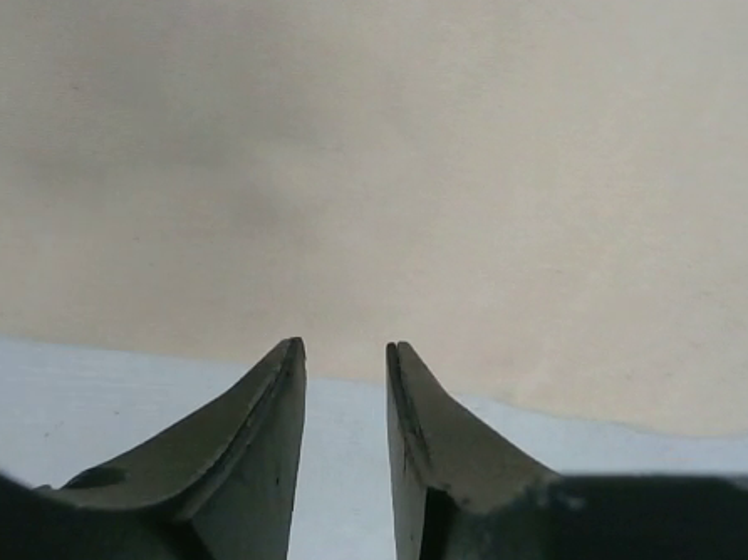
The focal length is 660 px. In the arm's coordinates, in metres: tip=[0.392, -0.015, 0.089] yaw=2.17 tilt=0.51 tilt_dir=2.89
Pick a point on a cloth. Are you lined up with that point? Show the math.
Cloth: pixel (559, 128)
Where the gripper would land: (270, 222)
Gap right in the picture ≈ 0.102 m
Gap up in the picture ≈ 0.018 m
Picture right, in the arm's axes = (cos(yaw), sin(yaw)) = (cos(2.17), sin(2.17)) = (-0.564, 0.826)
Picture up, in the arm's axes = (-sin(yaw), cos(yaw)) = (-0.826, -0.564)
Move = gap right × picture right + gap up × picture up = 0.102 × (-0.564, 0.826) + 0.018 × (-0.826, -0.564) = (-0.072, 0.074) m
New position = tip + move = (0.392, -0.015) + (-0.072, 0.074) = (0.320, 0.059) m
Length of the move = √((-0.072)² + 0.074²) = 0.103 m
Lined up (within 0.02 m)? 0.103 ≥ 0.02, so no
